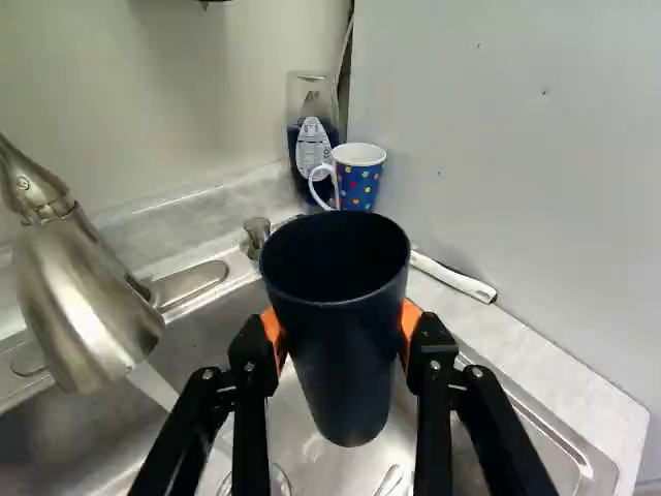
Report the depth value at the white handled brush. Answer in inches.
14.3 in

